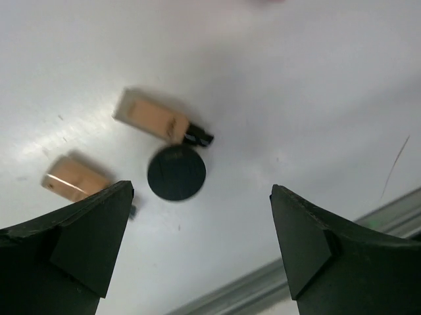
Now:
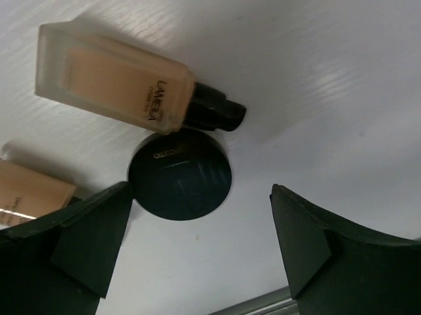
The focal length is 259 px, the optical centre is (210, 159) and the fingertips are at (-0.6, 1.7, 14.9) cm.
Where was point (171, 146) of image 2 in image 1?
[174, 153]
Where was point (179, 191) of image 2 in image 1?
[176, 180]
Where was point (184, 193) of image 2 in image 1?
[179, 182]
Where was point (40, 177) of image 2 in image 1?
[89, 170]
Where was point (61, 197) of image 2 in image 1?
[101, 183]
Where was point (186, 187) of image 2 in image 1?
[180, 177]
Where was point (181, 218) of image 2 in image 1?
[176, 199]
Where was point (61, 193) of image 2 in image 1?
[101, 181]
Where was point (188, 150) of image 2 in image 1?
[183, 155]
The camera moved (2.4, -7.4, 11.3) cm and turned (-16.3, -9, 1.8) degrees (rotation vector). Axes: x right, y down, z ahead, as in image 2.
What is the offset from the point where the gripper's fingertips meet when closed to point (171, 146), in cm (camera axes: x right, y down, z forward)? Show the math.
Same point in image 1: (174, 153)
Lens distortion: small
With the camera's turn undone = (174, 153) rotated by (16.3, 9, -1.8) degrees = (213, 78)
Parallax in y = 78 - 146 = -68 px
Pixels from centre = 78 - 159 = -81 px
Depth = (focal length * move down - pixels from centre * move ahead) / parallax = (259 * (-7.4) - (-81) * 11.3) / (-68) = (-1916.6 - (-915.3)) / (-68) = -1001.3 / (-68) = 14.7 cm
Right of the camera = (x - centre x) * depth / focal length = (171 - 210) * 14.7 / 259 = -2.2 cm
Down from the camera = (y - centre y) * depth / focal length = (146 - 159) * 14.7 / 259 = -0.7 cm
From the fingertips = (right, down, depth) - fingertips = (-2.2, -0.7, 14.7) - (-0.6, 1.7, 14.9) = (-1.6, -2.4, -0.2) cm
Between the fingers? no
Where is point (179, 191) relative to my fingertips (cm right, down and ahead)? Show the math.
Same point in image 1: (176, 180)
Lens distortion: small
With the camera's turn undone = (176, 180) rotated by (16.3, 9, -1.8) degrees = (216, 106)
Parallax in y = 106 - 191 = -85 px
Pixels from centre = 106 - 159 = -53 px
Depth = (focal length * move down - pixels from centre * move ahead) / parallax = (259 * (-7.4) - (-53) * 11.3) / (-85) = (-1916.6 - (-598.9)) / (-85) = -1317.7 / (-85) = 15.5 cm
Right of the camera = (x - centre x) * depth / focal length = (179 - 210) * 15.5 / 259 = -1.9 cm
Down from the camera = (y - centre y) * depth / focal length = (191 - 159) * 15.5 / 259 = 1.9 cm
From the fingertips = (right, down, depth) - fingertips = (-1.9, 1.9, 15.5) - (-0.6, 1.7, 14.9) = (-1.3, 0.2, 0.6) cm
Between the fingers? yes
